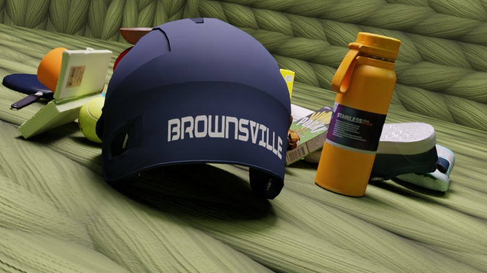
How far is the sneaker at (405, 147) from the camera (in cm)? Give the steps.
Opposite edges: (373, 163), (451, 163)
True size across the view ≈ 13.1 cm
Apparent size = 451 - 373 = 78 px
Focal length ≈ 560 px
Depth = focal length * true size / apparent size = 560 * 13.1 / 78 = 94.1 cm
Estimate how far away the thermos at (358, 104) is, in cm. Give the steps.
Opposite edges: (376, 34), (333, 192)
True size across the view ≈ 24.0 cm
Apparent size = sqrt((376 - 333)^2 + (192 - 34)^2) = 164 px
Depth = focal length * true size / apparent size = 560 * 24.0 / 164 = 82.0 cm
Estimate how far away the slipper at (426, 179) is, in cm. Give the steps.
Opposite edges: (398, 175), (447, 190)
True size across the view ≈ 9.5 cm
Apparent size = sqrt((447 - 398)^2 + (190 - 175)^2) = 51 px
Depth = focal length * true size / apparent size = 560 * 9.5 / 51 = 104.3 cm
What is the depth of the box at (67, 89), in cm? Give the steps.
Opposite edges: (57, 48), (27, 138)
True size across the view ≈ 13.7 cm
Apparent size = sqrt((57 - 27)^2 + (138 - 48)^2) = 95 px
Depth = focal length * true size / apparent size = 560 * 13.7 / 95 = 80.8 cm
